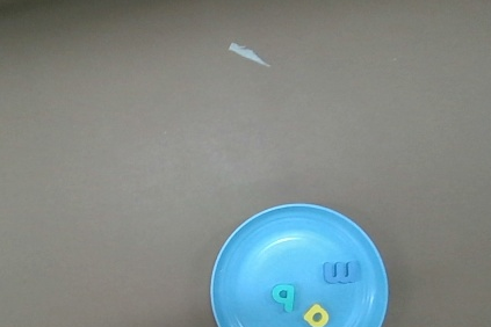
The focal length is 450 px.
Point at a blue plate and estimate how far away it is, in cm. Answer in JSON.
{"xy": [300, 285], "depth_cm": 52.4}
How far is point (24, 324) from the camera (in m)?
0.551
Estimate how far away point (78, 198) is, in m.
0.550
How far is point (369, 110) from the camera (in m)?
0.528
